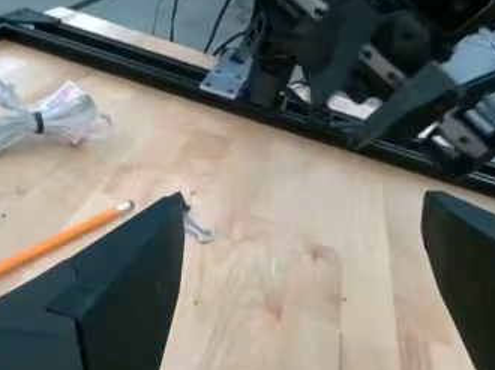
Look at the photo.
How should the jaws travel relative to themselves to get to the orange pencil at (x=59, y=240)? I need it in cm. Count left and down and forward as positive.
[16.3, 15.9, 22.7]
